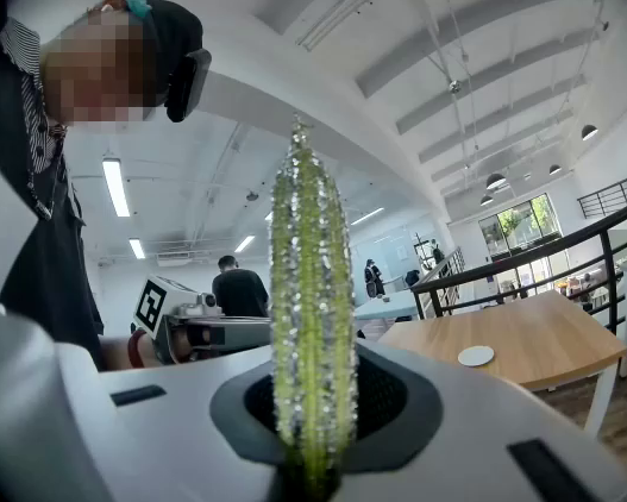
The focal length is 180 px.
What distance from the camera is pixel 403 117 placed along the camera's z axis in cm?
312.9

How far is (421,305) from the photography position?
1.41 meters

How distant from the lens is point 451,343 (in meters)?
0.80

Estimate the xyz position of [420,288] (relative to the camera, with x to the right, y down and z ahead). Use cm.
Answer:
(94.1, 33.6, 139.9)

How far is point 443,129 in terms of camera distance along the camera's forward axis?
128.94 inches

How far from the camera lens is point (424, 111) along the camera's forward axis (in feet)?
9.22

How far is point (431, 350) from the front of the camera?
2.765 feet

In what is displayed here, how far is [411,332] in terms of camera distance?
1206 millimetres

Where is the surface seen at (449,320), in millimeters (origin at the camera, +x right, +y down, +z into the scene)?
(1029, 544, 1099)

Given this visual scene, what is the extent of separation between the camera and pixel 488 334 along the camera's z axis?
0.67 m

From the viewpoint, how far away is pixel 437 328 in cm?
106.9

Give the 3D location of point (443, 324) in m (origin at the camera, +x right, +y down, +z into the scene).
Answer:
(0.971, 0.563, 1.097)
